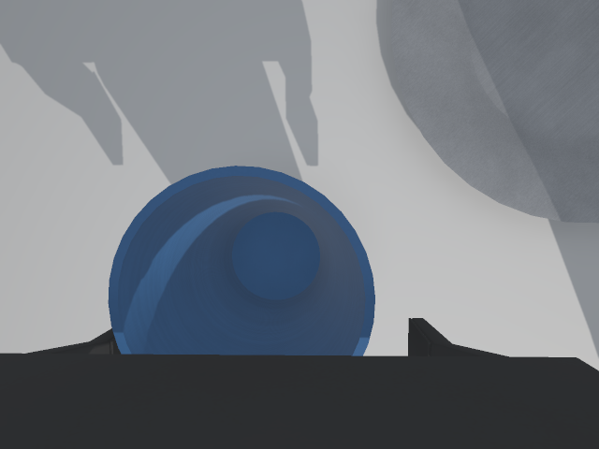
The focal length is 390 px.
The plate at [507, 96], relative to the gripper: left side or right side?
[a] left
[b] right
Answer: [b] right
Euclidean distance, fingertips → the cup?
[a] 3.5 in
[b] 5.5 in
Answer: [a] 3.5 in
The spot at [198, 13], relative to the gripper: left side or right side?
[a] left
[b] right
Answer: [a] left
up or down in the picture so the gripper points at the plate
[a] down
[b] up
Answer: [b] up
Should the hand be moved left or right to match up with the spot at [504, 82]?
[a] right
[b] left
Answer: [a] right
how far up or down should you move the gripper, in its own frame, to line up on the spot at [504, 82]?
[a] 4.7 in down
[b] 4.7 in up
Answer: [b] 4.7 in up
